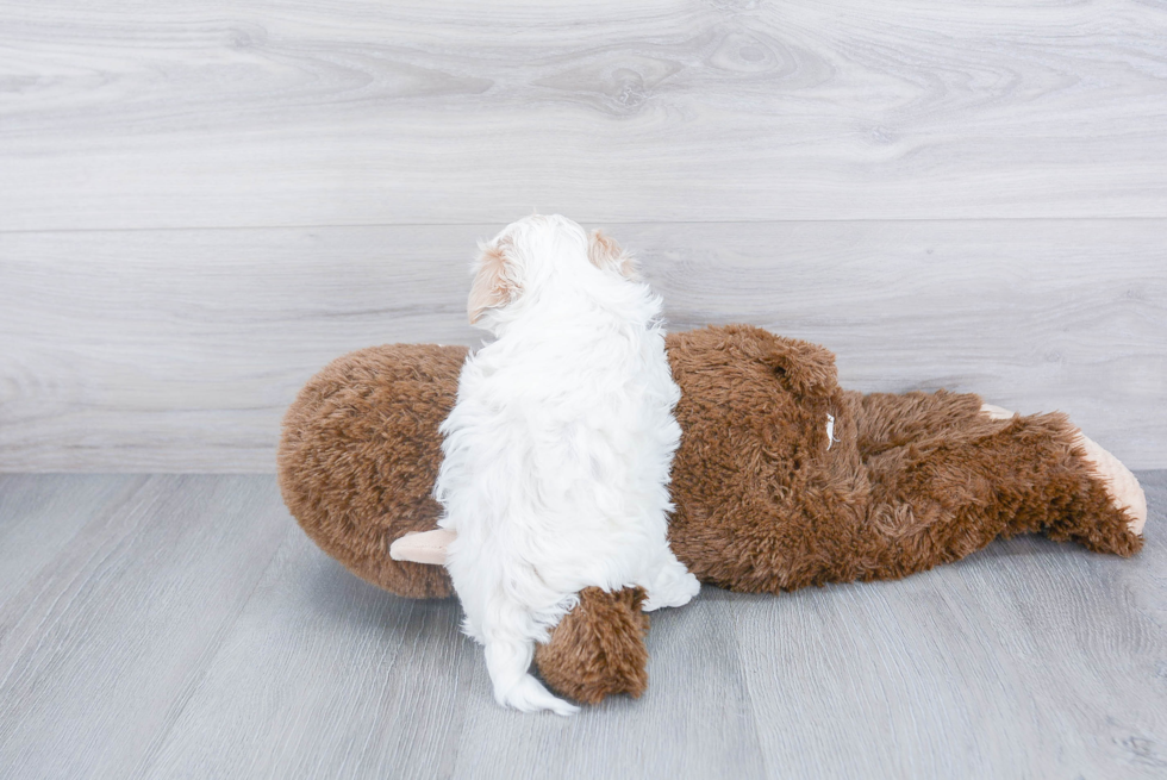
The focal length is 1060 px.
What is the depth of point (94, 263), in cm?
81.4
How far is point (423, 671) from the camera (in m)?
0.641
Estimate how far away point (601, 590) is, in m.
0.599
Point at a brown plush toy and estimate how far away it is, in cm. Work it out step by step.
Pixel: (731, 480)
Opposite edges: (285, 480), (1136, 486)
Size in pixels = √((1136 - 285)² + (486 - 480)²) = 851 px
Real size ≈ 54.3 cm
Distance = focal length × real size / size in pixels = 1060 × 54.3 / 851 = 67.6 cm
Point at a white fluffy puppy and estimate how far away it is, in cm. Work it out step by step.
Pixel: (556, 444)
Opposite edges: (538, 709), (574, 223)
Size in pixels = √((574 - 538)² + (709 - 223)²) = 487 px
Real size ≈ 28.4 cm
Distance = focal length × real size / size in pixels = 1060 × 28.4 / 487 = 61.8 cm
